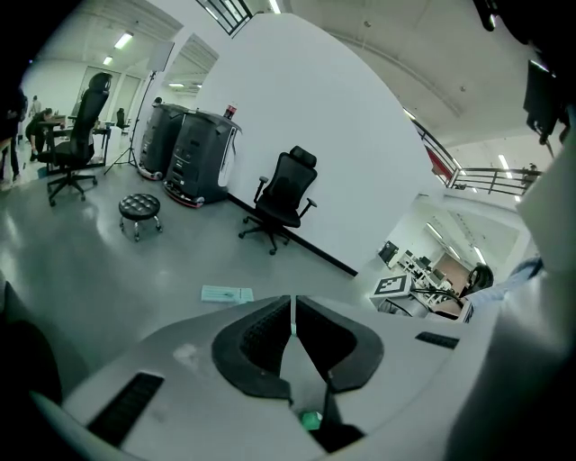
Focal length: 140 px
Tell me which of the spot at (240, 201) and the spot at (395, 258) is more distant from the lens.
The spot at (395, 258) is the more distant one.
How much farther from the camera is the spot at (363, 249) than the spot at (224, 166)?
Close to 0.30 metres.
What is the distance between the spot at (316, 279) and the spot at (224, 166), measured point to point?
I get 1.78 metres.
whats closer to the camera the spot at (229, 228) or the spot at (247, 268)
The spot at (247, 268) is closer.
